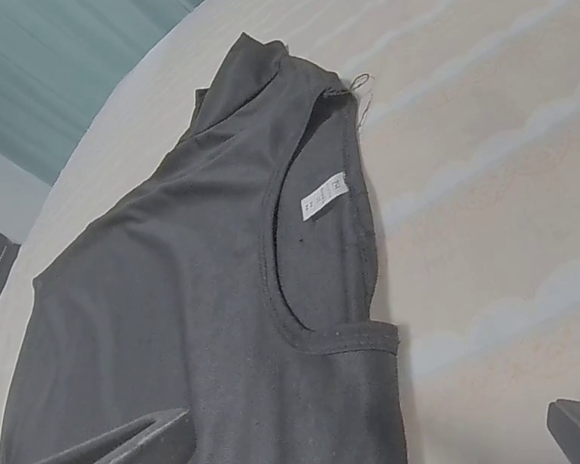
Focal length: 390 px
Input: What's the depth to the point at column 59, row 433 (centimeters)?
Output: 33.2
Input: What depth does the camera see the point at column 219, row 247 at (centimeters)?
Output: 27.5
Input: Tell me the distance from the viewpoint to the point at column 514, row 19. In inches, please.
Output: 7.6
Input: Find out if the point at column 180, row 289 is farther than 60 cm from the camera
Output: No.
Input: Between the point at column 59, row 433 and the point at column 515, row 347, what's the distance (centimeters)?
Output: 40.1
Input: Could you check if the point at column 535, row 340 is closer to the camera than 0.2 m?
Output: Yes.
